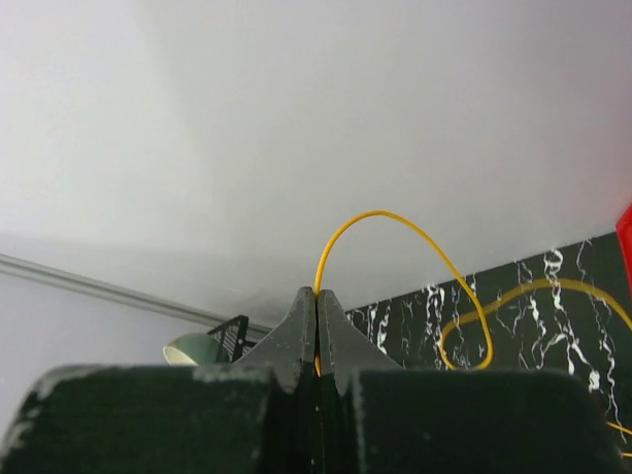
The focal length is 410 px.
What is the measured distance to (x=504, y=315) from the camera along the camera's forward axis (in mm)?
605

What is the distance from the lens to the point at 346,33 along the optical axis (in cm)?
31.4

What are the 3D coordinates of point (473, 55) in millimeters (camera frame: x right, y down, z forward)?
(125, -144, 318)

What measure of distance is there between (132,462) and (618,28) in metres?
0.38

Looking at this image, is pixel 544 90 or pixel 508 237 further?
pixel 508 237

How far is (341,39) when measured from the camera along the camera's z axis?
319 millimetres

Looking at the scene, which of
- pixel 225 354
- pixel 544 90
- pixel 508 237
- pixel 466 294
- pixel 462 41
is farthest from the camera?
pixel 225 354

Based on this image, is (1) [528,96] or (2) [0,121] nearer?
(1) [528,96]

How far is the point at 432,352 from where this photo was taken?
0.69 metres

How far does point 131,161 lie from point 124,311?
22.32 inches

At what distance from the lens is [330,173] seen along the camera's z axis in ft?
1.55

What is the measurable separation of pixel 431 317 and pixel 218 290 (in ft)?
1.48

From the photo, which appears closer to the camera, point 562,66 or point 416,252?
point 562,66

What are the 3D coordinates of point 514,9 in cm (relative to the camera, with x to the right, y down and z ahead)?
(14.1, -16.1, 28.3)

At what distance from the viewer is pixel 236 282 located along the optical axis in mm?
828

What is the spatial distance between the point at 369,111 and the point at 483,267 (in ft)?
1.29

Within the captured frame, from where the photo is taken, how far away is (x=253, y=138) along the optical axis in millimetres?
431

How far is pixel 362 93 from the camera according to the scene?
36.2 centimetres

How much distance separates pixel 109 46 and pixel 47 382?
15.44 inches

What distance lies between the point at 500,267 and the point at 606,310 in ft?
0.55

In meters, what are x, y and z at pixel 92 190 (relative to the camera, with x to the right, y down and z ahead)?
(-0.308, -0.065, 0.556)

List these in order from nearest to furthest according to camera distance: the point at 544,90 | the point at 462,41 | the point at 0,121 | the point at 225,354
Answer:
the point at 462,41
the point at 544,90
the point at 0,121
the point at 225,354

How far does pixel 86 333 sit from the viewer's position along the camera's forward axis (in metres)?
0.88
